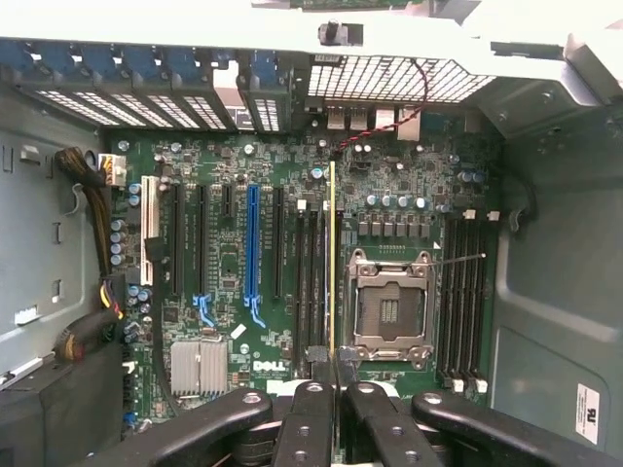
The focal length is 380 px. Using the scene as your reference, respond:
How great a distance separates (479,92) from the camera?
10.03 inches

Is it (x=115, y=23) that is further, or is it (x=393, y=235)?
(x=393, y=235)

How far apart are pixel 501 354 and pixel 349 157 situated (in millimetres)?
209

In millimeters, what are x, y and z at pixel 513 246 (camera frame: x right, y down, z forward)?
(168, 7, 315)

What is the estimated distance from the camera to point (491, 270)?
33.0 centimetres

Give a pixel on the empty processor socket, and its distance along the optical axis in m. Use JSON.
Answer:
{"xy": [390, 307], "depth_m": 0.325}

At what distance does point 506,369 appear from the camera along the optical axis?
12.34 inches

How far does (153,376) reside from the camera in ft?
1.056

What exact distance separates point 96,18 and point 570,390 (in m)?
0.329

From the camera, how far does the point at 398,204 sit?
0.321 metres

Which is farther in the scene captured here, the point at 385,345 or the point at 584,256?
the point at 385,345

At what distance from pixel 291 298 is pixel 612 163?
0.771 feet

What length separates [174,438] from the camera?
81mm

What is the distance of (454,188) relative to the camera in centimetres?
32.4

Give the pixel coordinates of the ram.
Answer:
[333, 254]

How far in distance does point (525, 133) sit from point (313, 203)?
154mm

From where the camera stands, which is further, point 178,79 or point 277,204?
point 277,204

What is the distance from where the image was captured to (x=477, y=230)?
0.325 metres

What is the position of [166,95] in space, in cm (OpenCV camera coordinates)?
(-8.1, -8.0, 21.4)
